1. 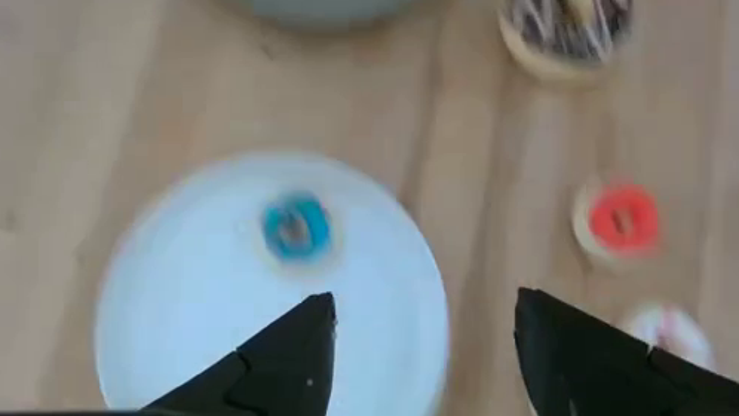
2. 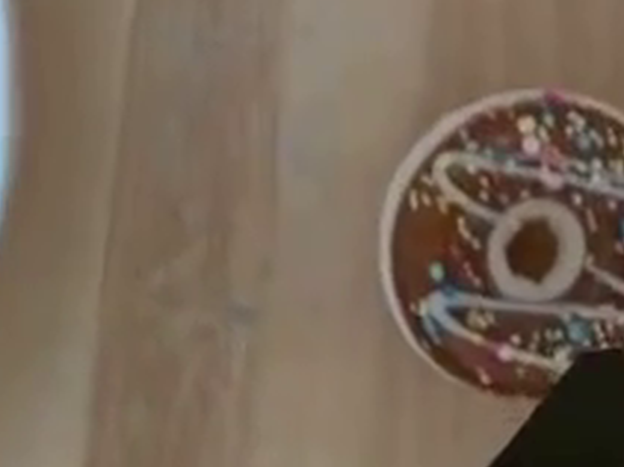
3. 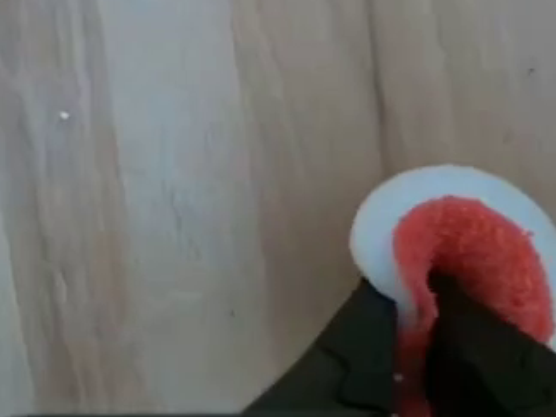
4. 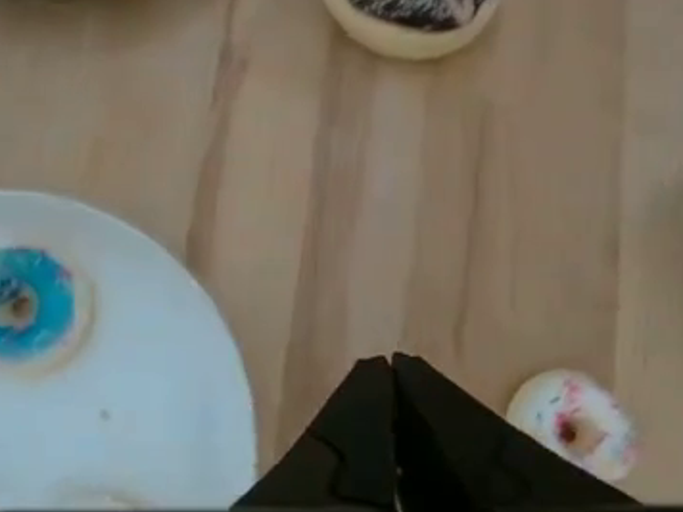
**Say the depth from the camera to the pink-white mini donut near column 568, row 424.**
~25.0 centimetres.

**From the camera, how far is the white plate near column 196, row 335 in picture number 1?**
~27.9 centimetres.

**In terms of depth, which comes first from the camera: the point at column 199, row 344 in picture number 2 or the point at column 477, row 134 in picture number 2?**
The point at column 477, row 134 in picture number 2.

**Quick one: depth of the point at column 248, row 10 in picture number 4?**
~28.6 centimetres.

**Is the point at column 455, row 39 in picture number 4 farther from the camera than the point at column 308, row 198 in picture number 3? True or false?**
True.

